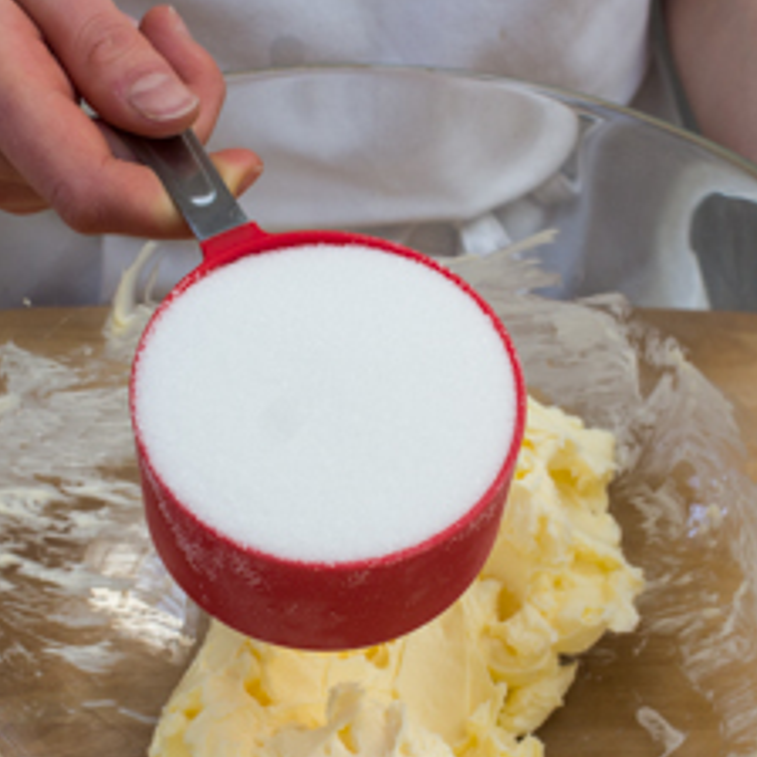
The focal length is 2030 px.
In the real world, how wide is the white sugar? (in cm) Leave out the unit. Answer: 8.9
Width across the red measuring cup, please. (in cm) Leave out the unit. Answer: 9.2
